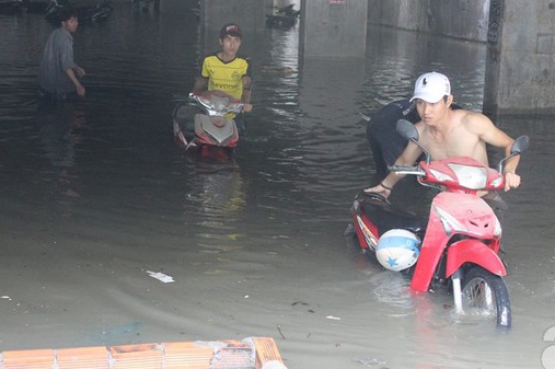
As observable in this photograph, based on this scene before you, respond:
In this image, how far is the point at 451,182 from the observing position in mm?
5410

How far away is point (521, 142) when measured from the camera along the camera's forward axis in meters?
5.40

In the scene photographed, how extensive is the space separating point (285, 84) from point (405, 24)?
17806mm

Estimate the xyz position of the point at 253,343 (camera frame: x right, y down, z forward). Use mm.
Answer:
(-118, 778, 4637)

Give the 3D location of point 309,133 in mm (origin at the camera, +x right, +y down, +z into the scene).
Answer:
(394, -639, 11724)

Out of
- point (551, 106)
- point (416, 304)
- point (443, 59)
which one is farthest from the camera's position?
point (443, 59)

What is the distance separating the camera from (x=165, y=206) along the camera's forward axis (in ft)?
26.1

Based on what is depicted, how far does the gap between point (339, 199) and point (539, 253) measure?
6.90 feet

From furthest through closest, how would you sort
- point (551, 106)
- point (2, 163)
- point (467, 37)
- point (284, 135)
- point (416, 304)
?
point (467, 37), point (551, 106), point (284, 135), point (2, 163), point (416, 304)

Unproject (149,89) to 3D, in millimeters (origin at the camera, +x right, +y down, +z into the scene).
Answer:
(-2080, -1546, 15305)

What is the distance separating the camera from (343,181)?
917cm

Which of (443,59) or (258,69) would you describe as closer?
(258,69)

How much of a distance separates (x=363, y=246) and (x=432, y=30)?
25466mm

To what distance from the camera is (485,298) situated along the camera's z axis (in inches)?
214

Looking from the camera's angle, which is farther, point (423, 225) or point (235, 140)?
point (235, 140)

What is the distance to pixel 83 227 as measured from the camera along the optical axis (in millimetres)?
7247

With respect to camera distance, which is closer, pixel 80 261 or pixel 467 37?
pixel 80 261

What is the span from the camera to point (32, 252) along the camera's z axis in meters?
6.57

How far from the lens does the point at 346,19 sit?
73.0 ft

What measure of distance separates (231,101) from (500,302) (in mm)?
5118

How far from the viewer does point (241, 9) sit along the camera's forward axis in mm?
28486

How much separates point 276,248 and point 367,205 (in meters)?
0.80

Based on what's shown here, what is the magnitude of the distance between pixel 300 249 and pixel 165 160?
11.2ft
